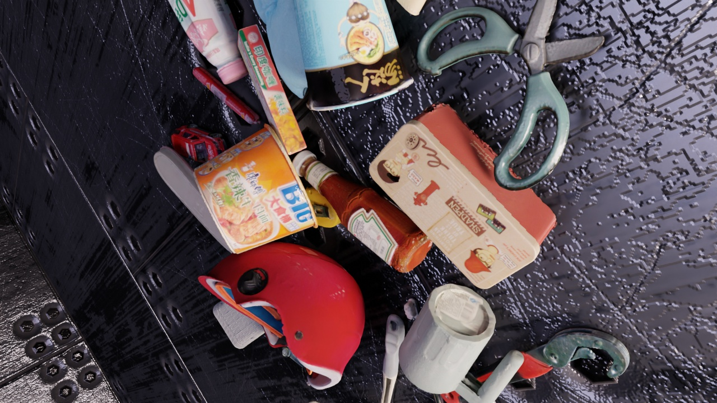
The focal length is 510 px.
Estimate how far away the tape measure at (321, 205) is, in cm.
68.7
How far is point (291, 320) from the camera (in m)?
0.638
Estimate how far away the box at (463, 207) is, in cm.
50.3
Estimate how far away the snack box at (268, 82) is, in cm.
64.6
